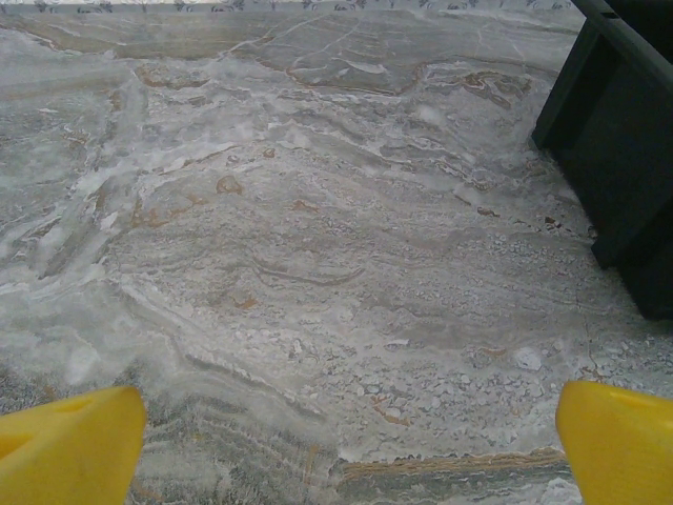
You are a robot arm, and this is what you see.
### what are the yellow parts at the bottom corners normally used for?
Gripping and holding objects

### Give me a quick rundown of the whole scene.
The view looks over a grey and white marbled surface with brown streaks, with nothing lying in the middle. Part of a black bin-like object shows at the right edge, and a pale patterned strip runs along the top. Two yellow gripper fingertips poke in at the bottom corners.

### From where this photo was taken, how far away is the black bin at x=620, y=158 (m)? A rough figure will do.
Approx. 0.20 m

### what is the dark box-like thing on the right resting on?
The marbled stone-look surface

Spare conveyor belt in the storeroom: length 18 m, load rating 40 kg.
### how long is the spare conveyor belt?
The spare conveyor belt is 18 m long.

